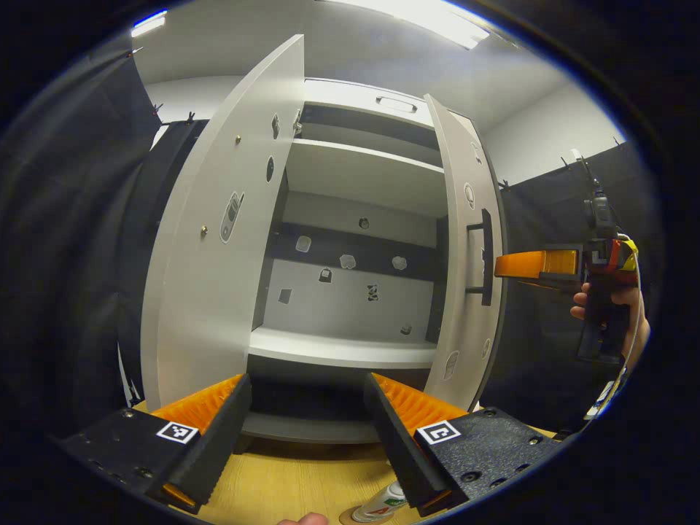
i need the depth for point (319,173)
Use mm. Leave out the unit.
547

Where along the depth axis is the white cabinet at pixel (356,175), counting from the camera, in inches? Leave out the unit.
21.6

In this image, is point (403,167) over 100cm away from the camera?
No

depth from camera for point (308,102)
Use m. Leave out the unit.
0.440

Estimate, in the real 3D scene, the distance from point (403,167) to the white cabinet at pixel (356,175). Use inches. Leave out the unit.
4.9

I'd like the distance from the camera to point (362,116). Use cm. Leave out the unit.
49.3

